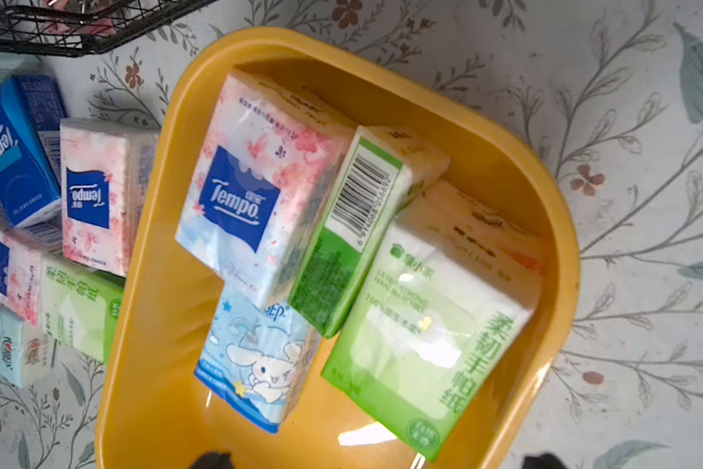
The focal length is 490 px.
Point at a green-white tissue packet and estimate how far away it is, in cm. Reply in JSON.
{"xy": [449, 297], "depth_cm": 16.3}
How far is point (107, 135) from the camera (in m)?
0.268
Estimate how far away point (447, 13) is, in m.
0.218
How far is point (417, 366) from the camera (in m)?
0.173
